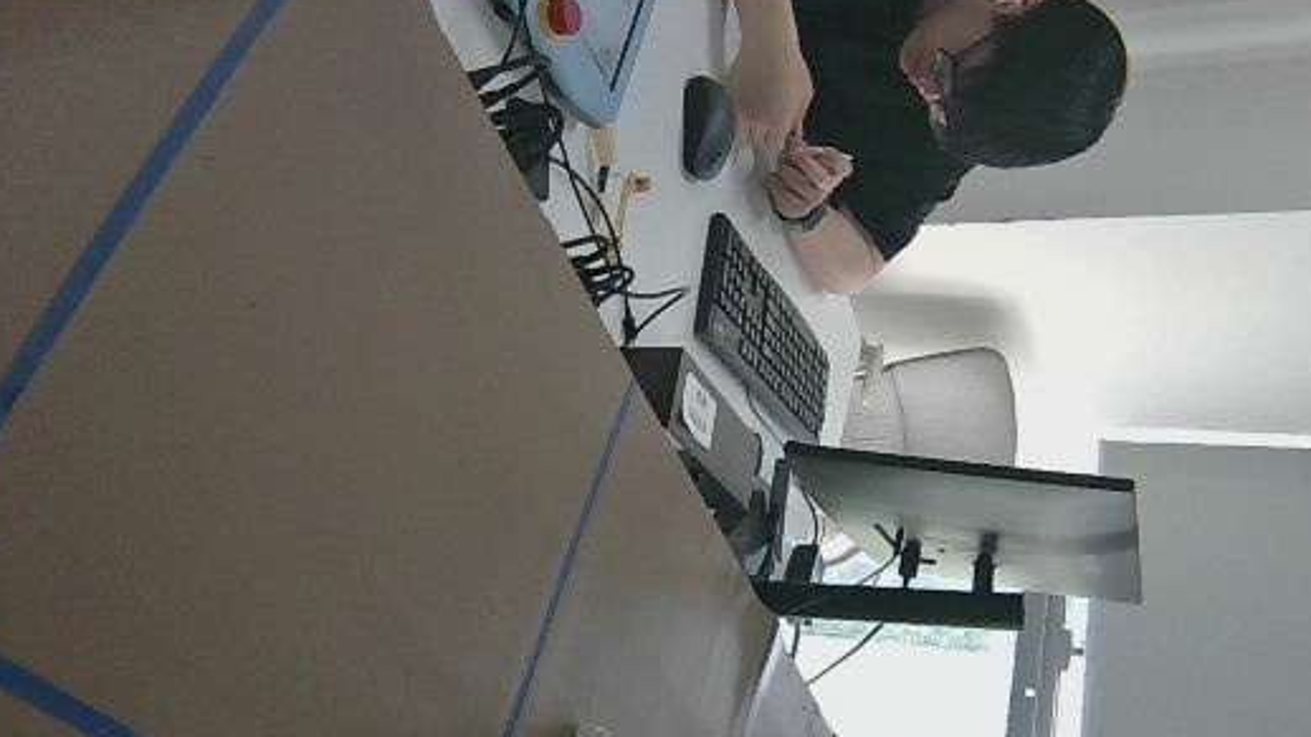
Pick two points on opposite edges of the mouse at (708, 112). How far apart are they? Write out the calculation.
Physical size ≈ 10.2 cm
Edge pixels: (708, 77), (708, 178)
Apparent size = 178 - 77 = 101 px
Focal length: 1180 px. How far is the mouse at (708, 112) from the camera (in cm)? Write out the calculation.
Distance = focal length · physical size / apparent size = 1180 · 10.2 / 101 = 119.2 cm
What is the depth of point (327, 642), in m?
0.580
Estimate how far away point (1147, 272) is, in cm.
238.3
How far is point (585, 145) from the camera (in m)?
1.011
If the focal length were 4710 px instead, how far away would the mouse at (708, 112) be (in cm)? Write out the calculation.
Distance = focal length · physical size / apparent size = 4710 · 10.2 / 101 = 475.7 cm
